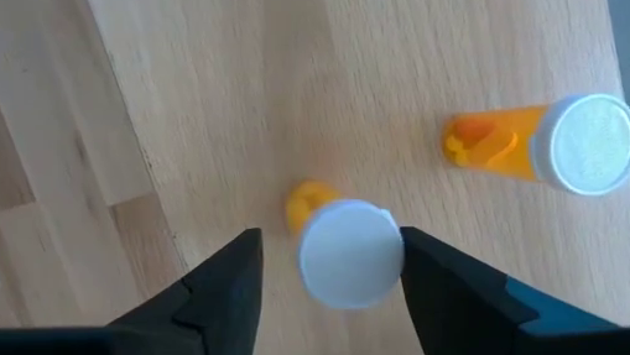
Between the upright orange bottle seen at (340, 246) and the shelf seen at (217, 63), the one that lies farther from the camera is the shelf.
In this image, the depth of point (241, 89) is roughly 14.8 centimeters.
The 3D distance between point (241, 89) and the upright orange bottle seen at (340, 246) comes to 8.1 centimeters.
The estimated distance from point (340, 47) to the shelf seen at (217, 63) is 4.7 centimeters.
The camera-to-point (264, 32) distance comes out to 14.7 centimeters.
